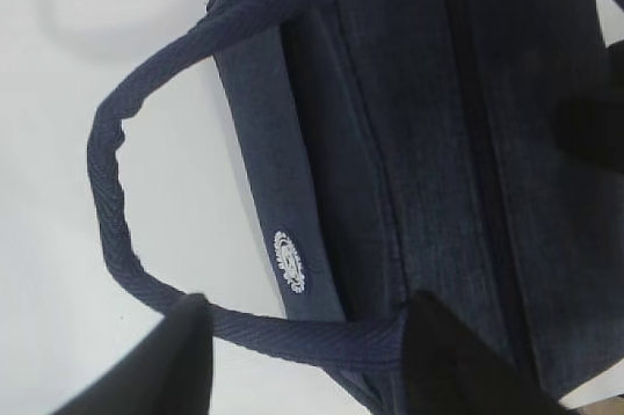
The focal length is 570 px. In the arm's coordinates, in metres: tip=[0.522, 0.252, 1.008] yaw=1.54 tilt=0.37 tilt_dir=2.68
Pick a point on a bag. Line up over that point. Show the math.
Bag: at (399, 62)
Where the gripper would land: (243, 224)
Offset right in the picture ≈ 0.034 m
Offset up in the picture ≈ 0.069 m
Picture right, in the arm's axes = (cos(yaw), sin(yaw)) = (cos(1.54), sin(1.54)) = (0.031, 1.000)
Picture up, in the arm's axes = (-sin(yaw), cos(yaw)) = (-1.000, 0.031)
Move = offset right × picture right + offset up × picture up = 0.034 × (0.031, 1.000) + 0.069 × (-1.000, 0.031) = (-0.068, 0.036) m
New position = tip + move = (0.522, 0.252) + (-0.068, 0.036) = (0.454, 0.288) m
Distance to move = √((-0.068)² + 0.036²) = 0.077 m
Lined up before the move (within 0.02 m)? 0.077 ≥ 0.02, so no
